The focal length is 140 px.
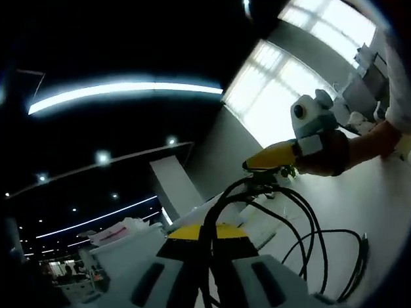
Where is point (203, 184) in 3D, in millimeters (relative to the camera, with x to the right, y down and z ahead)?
(-53, 952, 4209)

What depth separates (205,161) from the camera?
3.94m

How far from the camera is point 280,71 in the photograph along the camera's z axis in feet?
6.28

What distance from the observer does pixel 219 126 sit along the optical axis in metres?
3.29

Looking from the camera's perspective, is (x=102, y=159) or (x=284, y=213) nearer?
(x=284, y=213)

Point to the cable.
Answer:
[312,225]

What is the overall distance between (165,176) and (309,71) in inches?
142.59

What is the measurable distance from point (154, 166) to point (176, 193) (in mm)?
827

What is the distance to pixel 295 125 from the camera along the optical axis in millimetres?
198

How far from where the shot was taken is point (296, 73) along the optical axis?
5.570ft

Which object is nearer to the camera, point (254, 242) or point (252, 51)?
point (254, 242)

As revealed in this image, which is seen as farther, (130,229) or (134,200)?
(134,200)

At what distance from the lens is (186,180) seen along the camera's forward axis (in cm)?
323.3

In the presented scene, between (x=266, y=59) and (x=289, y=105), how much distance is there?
3.370 ft

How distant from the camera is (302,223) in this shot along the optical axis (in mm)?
279

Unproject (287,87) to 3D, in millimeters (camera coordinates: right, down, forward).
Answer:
(1429, -1179, 1923)

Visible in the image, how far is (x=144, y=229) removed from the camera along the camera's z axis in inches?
21.12

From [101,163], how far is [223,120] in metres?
2.85
